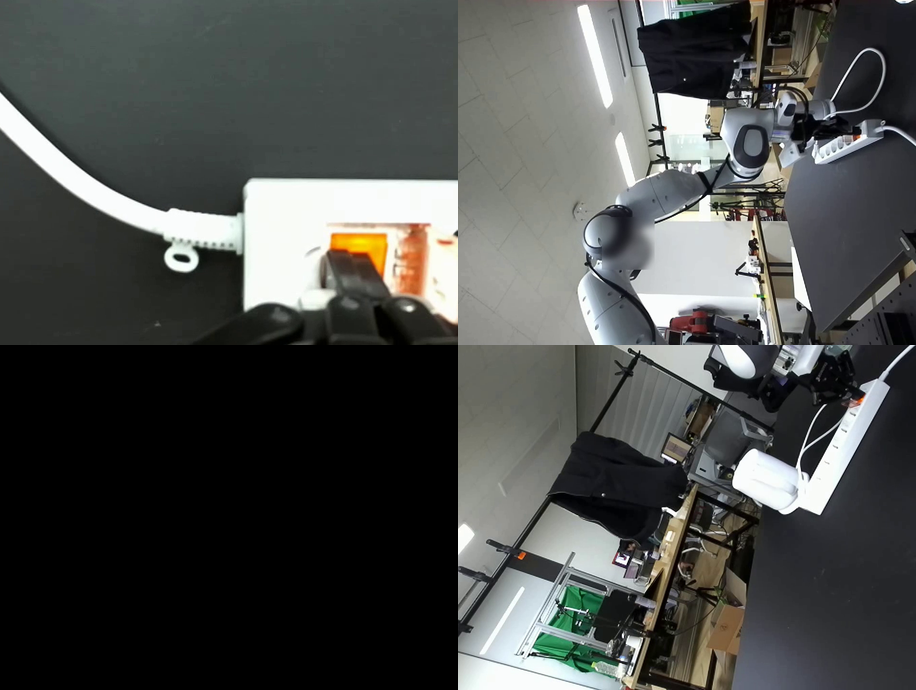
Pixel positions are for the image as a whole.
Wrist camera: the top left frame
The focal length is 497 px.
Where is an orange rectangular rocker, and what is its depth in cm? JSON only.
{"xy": [367, 243], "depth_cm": 18.2}
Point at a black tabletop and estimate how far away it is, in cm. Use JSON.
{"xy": [435, 84], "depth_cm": 19.2}
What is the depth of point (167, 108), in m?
0.191
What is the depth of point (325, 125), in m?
0.195
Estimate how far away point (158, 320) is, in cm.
21.3
